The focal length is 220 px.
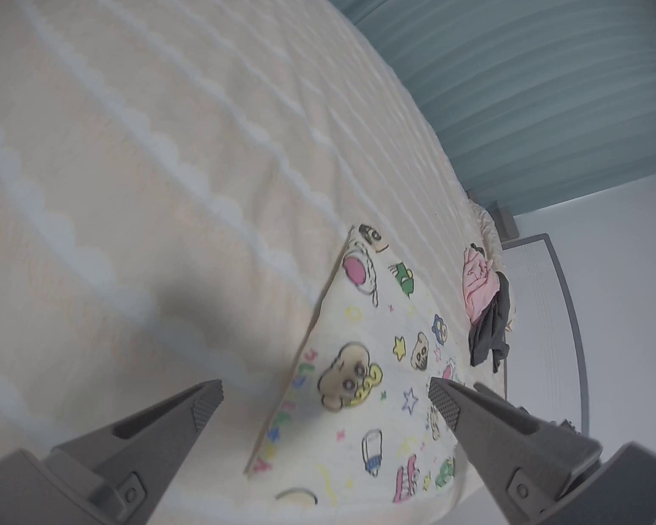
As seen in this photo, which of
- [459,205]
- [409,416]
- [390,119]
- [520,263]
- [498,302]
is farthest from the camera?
[520,263]

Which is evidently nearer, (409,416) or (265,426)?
(265,426)

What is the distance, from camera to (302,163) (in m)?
0.192

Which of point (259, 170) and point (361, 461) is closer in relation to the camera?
point (361, 461)

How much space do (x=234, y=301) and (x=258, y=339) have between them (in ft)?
0.089

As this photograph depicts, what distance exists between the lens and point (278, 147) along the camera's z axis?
0.176 meters

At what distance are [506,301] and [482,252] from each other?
28.1 cm

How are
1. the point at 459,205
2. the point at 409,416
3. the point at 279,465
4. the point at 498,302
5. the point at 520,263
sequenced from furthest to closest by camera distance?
the point at 520,263
the point at 459,205
the point at 498,302
the point at 409,416
the point at 279,465

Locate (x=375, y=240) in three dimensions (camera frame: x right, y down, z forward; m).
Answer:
(0.044, -0.021, 0.205)

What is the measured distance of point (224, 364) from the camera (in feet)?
0.342

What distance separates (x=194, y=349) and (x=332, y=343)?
8.0 centimetres

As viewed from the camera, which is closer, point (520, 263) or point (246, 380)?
point (246, 380)

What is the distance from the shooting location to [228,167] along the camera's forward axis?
0.451 ft

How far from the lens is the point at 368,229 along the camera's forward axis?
209 mm

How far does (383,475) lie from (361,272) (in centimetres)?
15.6

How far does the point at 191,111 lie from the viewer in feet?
0.407

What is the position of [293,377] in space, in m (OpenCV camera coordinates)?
(-0.022, 0.072, 0.127)

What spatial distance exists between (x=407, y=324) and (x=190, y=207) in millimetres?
196

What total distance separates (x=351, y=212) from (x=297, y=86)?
6.72 inches

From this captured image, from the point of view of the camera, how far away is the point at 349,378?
12.1 cm

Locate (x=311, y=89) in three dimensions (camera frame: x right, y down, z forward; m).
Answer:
(-0.021, -0.223, 0.242)

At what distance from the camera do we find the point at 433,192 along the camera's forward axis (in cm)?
53.0

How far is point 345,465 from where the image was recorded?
10.0 cm
